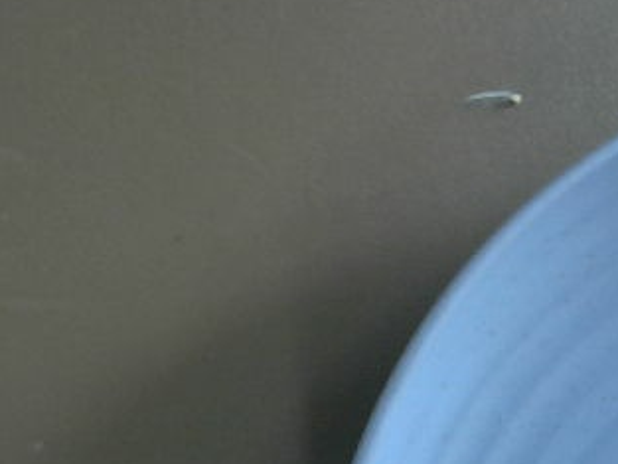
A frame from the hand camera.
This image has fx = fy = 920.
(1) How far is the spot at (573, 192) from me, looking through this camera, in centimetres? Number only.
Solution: 16.4
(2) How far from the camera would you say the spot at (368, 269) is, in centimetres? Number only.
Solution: 17.5
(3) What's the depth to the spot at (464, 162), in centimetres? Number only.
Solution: 17.9
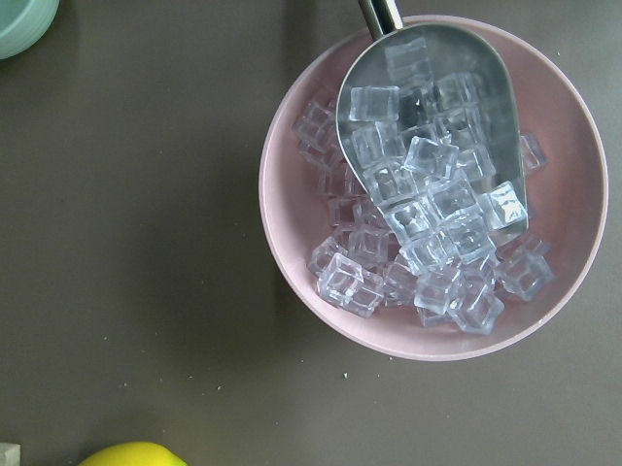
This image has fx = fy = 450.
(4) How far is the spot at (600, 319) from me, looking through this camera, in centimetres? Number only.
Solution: 34.6
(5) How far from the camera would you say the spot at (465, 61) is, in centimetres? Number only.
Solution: 25.3
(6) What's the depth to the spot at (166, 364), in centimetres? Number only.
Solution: 35.1
